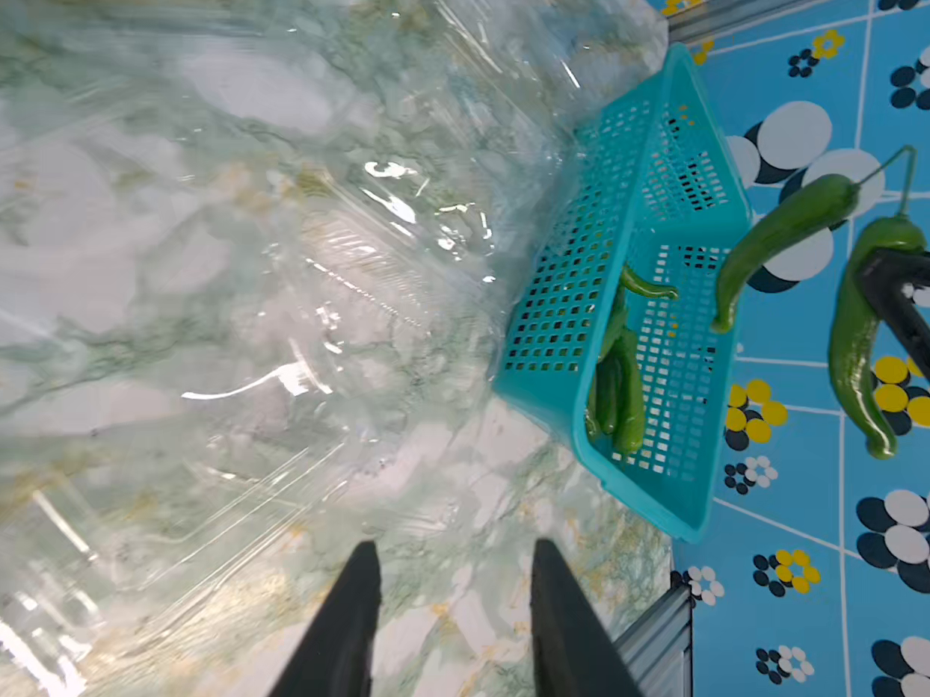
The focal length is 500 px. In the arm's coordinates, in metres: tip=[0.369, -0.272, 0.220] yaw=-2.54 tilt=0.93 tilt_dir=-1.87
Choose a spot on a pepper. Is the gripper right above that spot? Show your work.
Pepper: at (633, 399)
Spot straight below the gripper: (133, 419)
Error right in the image ≈ 0.358 m
Error up in the image ≈ -0.024 m, after correcting for the viewing angle (in raw pixels, the point is above the landing spot)
Image right, in the arm's axes = (cos(yaw), sin(yaw)) = (cos(-2.54), sin(-2.54)) = (-0.824, -0.566)
Image up, in the arm's axes = (-sin(yaw), cos(yaw)) = (0.566, -0.824)
Move = error right * image right + error up * image up = 0.358 * (-0.824, -0.566) + (-0.024) * (0.566, -0.824) = (-0.309, -0.183) m
Target = tip + move = (0.369, -0.272) + (-0.309, -0.183) = (0.060, -0.455) m
Distance to move = sqrt((-0.309)^2 + (-0.183)^2) = 0.359 m
Lined up (within 0.02 m)? 0.359 >= 0.02, so no
